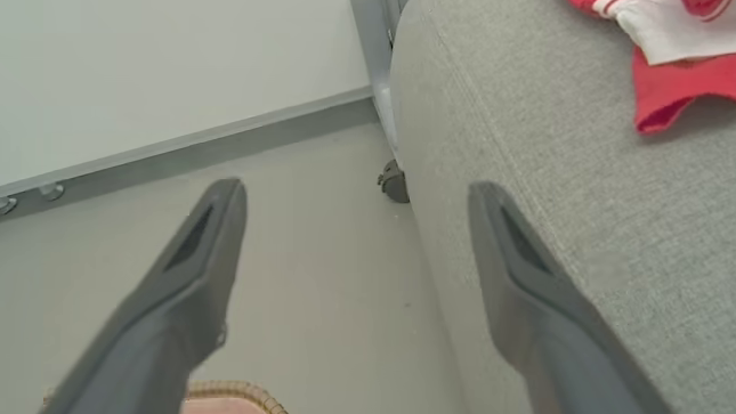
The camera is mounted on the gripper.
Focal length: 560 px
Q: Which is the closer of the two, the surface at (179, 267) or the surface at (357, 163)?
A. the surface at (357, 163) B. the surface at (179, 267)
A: B
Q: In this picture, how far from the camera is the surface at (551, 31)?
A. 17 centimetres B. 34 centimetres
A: B
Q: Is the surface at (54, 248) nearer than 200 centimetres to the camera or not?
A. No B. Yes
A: B
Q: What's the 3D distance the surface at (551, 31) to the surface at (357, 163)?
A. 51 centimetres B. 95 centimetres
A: A
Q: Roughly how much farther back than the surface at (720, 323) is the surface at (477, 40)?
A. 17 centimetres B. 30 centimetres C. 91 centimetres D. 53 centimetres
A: A
